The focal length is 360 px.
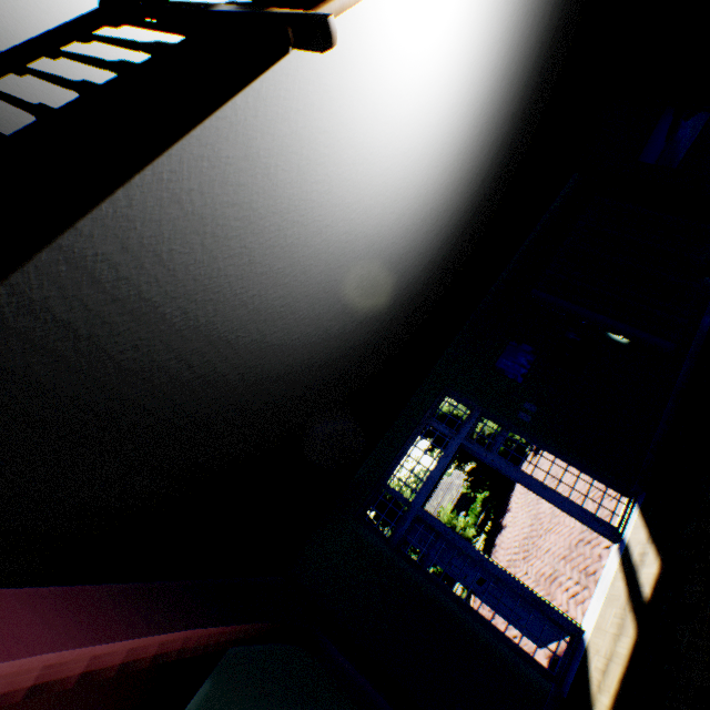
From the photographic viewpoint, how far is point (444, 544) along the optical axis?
16.9 feet

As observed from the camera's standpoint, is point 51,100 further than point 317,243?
Yes

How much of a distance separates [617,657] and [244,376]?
4.29 m

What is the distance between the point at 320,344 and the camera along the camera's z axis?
2.70 m

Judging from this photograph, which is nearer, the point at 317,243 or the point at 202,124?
the point at 202,124

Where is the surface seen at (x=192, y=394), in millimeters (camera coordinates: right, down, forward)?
(-867, 210, 1895)

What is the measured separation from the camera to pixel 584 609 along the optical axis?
4.65 meters

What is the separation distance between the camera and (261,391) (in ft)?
7.80

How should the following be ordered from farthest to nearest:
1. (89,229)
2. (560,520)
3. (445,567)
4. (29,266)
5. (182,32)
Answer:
(560,520) > (445,567) > (182,32) > (89,229) > (29,266)

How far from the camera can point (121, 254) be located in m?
1.29

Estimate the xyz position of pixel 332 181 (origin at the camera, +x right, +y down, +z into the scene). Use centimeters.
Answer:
(-13, -97, 197)

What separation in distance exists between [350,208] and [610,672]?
4669 millimetres

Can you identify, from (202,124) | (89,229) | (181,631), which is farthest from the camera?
(181,631)

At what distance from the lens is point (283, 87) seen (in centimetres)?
148

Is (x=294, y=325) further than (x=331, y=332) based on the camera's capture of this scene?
No

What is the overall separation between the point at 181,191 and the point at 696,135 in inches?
356

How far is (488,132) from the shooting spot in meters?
3.31

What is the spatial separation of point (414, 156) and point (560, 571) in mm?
6860

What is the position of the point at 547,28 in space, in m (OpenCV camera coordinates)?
(1.77, -3.00, 3.26)

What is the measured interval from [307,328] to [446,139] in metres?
1.84

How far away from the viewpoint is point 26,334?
1.17 meters

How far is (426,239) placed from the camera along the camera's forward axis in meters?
3.33

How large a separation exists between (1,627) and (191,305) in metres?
1.46
